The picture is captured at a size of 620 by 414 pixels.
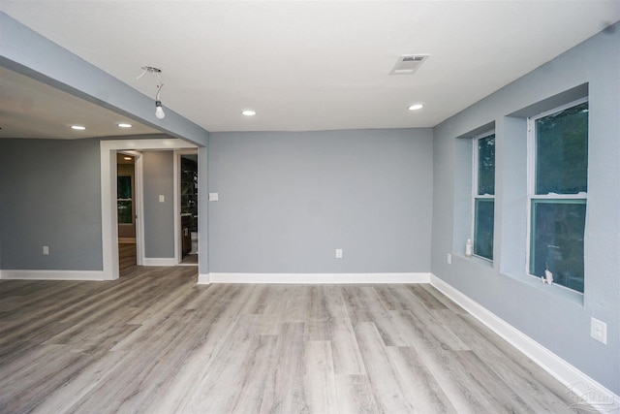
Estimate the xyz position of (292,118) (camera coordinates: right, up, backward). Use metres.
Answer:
(-0.22, 1.10, -3.39)

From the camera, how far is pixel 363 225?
13.3ft

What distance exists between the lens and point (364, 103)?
2.84 meters

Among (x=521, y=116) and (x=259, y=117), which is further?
(x=259, y=117)

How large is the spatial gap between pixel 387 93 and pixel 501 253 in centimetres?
181

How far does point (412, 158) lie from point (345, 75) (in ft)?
7.28

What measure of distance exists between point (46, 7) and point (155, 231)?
4.46m

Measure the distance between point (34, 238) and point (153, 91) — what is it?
379 centimetres

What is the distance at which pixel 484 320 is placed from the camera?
2.70 metres

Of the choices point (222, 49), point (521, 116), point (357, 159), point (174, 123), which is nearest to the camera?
point (222, 49)

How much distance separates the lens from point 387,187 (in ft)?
13.2

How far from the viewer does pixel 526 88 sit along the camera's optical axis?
85.7 inches

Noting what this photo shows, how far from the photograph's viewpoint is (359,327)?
2.64 meters

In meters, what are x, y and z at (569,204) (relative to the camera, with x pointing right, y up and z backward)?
(1.95, 0.02, -2.05)

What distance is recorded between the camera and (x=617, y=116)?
153 centimetres

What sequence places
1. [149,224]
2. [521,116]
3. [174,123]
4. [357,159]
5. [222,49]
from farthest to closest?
[149,224] > [357,159] > [174,123] > [521,116] > [222,49]

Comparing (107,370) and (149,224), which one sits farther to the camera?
(149,224)

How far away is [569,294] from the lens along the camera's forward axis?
1958 millimetres

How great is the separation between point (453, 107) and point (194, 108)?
9.35 feet

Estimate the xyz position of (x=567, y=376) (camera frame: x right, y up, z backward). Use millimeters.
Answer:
(1719, -1133, -1818)

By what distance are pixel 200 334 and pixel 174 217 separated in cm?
326

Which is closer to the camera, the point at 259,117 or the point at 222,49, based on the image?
the point at 222,49

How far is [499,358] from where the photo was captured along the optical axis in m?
2.11
